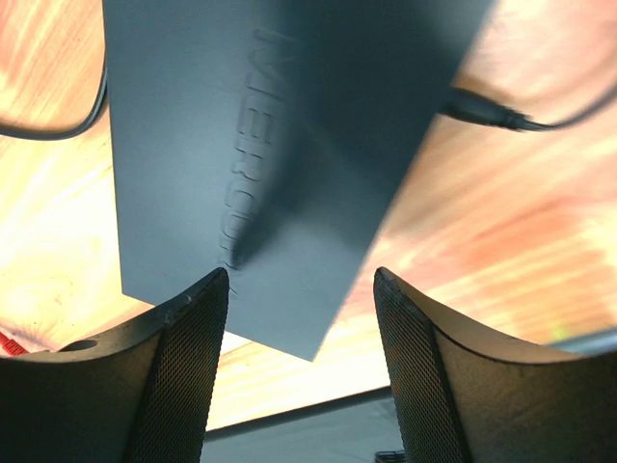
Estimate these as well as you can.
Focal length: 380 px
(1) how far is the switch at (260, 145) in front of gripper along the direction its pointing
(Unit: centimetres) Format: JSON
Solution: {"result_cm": 1.7}
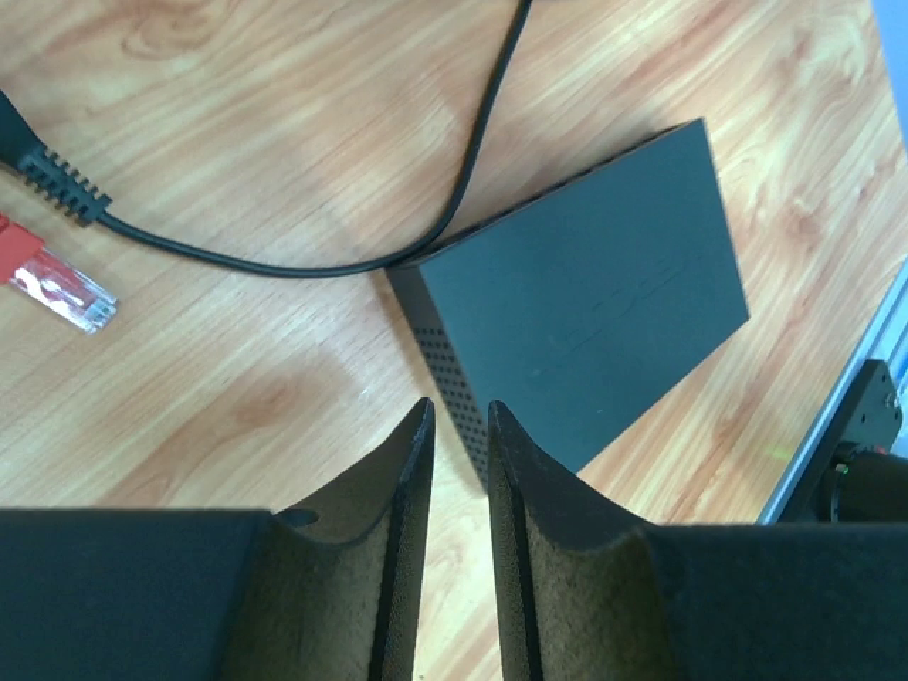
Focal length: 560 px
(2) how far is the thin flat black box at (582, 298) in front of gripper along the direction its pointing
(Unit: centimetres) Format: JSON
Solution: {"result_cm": 6.6}
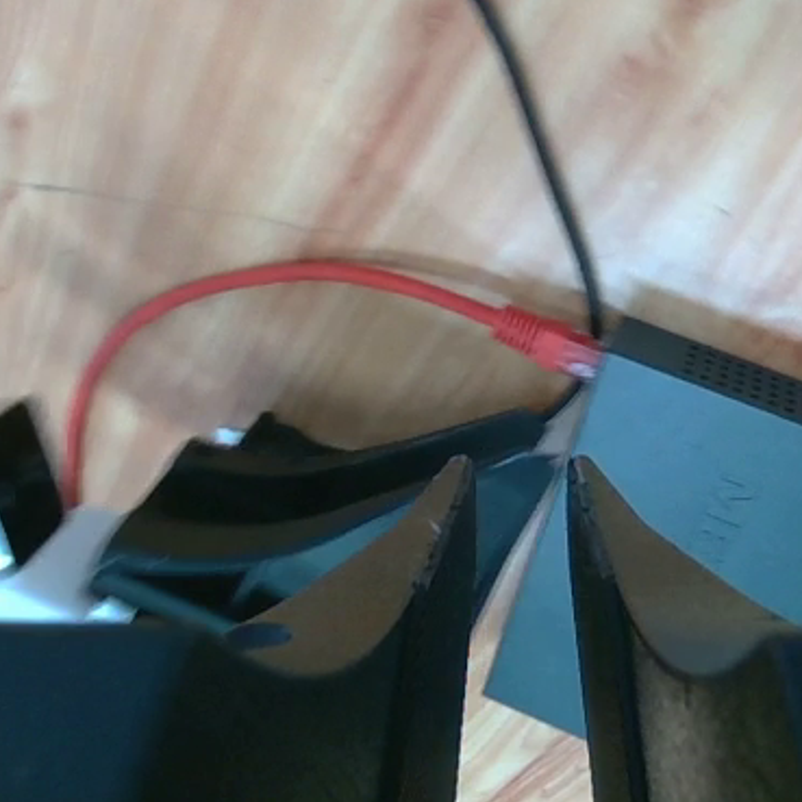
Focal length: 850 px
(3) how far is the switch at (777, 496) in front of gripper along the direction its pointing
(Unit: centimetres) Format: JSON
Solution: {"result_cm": 4.5}
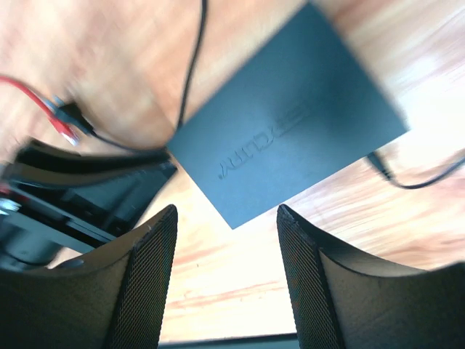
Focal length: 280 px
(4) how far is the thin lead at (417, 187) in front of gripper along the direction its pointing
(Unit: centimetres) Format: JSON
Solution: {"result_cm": 4.1}
